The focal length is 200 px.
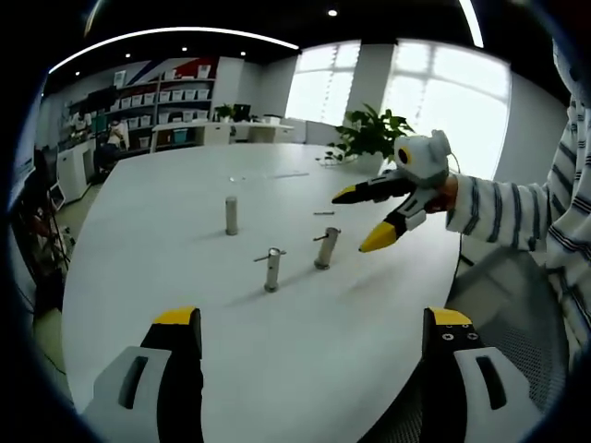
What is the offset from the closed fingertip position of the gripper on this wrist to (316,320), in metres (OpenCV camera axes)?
(0.005, 0.054, 0.099)

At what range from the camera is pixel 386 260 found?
1.122 feet

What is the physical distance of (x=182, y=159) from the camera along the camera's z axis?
65.2 centimetres

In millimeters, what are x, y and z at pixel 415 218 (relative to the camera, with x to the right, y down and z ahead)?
(129, -10, 215)

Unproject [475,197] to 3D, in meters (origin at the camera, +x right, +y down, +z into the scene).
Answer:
(0.251, -0.043, 0.215)

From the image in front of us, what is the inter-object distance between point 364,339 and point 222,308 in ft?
0.56

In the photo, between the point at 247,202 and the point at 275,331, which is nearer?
the point at 275,331

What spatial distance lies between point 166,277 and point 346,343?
9.67 inches

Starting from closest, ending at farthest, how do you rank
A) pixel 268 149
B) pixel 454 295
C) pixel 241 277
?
pixel 241 277 → pixel 454 295 → pixel 268 149

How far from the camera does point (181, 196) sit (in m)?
0.40

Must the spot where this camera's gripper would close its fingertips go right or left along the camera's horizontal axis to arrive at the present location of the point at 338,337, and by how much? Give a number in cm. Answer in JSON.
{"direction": "right", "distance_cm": 3.1}

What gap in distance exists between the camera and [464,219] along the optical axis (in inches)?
9.08

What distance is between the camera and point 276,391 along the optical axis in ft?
0.43

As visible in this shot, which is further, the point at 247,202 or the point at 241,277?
the point at 247,202

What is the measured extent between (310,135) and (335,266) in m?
1.63

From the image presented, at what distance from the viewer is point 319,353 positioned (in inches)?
7.01

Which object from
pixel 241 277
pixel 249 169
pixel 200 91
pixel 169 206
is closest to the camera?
pixel 241 277

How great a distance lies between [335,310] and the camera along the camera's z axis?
0.23 meters

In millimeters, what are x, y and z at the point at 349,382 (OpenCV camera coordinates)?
(41, 159, 150)

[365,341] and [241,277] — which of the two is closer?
[365,341]

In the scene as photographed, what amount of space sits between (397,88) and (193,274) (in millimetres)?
3079

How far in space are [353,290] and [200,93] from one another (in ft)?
17.57

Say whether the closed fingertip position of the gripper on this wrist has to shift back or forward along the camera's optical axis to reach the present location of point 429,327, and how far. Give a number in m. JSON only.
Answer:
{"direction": "back", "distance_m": 0.033}

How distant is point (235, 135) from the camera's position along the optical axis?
13.136ft

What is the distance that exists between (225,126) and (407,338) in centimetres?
303.7

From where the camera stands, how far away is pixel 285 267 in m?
0.28

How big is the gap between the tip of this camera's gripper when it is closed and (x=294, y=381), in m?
0.10
